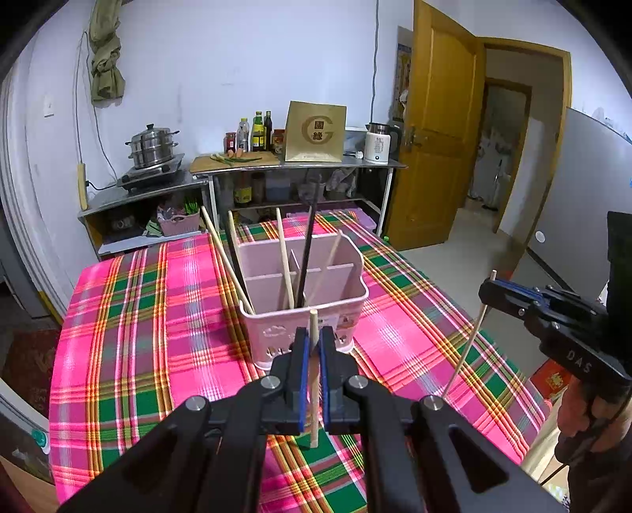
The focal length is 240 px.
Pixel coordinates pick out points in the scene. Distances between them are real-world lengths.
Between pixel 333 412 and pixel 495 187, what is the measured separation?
4.54 meters

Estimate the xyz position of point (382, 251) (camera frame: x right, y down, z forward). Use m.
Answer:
(0.164, -0.046, 0.549)

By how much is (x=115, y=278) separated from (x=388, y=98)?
1921mm

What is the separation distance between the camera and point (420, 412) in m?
0.06

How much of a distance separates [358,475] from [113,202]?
1.29 meters

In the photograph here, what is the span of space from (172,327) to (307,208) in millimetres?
1351

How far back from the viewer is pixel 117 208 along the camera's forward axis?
96.2 cm

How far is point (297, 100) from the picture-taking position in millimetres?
1271

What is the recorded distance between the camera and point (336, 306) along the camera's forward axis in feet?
0.88

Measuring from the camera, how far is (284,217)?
1572 mm

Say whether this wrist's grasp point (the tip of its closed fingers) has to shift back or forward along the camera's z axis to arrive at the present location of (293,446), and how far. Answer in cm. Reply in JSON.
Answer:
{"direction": "forward", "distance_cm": 9.7}

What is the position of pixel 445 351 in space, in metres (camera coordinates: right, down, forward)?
(0.215, 0.130, 0.337)

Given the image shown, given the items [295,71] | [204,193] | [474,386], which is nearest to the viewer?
[474,386]

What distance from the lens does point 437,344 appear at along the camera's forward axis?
34.8cm

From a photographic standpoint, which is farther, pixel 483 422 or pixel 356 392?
pixel 483 422

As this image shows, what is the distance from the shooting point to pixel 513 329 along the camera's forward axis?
3.280ft

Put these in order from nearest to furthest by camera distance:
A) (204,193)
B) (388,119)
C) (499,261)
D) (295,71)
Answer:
(204,193), (295,71), (388,119), (499,261)

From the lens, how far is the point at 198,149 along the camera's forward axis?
1253 millimetres

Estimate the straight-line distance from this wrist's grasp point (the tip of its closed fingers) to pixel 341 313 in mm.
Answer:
153

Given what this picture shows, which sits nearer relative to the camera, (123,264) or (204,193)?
(123,264)

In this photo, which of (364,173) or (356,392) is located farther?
(364,173)

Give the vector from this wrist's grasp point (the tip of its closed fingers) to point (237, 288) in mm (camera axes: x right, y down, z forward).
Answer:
(-80, -17, 121)

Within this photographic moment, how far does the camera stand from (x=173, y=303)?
38.4 centimetres

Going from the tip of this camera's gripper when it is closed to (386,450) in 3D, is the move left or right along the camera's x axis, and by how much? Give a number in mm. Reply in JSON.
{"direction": "right", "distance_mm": 20}

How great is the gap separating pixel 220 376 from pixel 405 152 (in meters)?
1.53

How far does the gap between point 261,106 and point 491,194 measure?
3881 millimetres

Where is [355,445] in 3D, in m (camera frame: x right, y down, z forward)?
(0.051, 0.206, 0.230)
